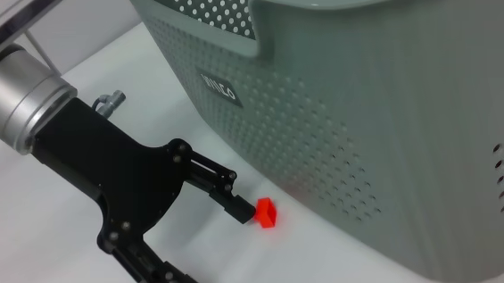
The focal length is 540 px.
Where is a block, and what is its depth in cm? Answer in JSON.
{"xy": [265, 214], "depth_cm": 38.4}
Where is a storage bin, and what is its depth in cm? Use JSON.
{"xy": [397, 138], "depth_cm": 22.3}
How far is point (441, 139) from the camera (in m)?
0.217
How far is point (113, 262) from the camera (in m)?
0.432
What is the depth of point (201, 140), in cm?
50.4
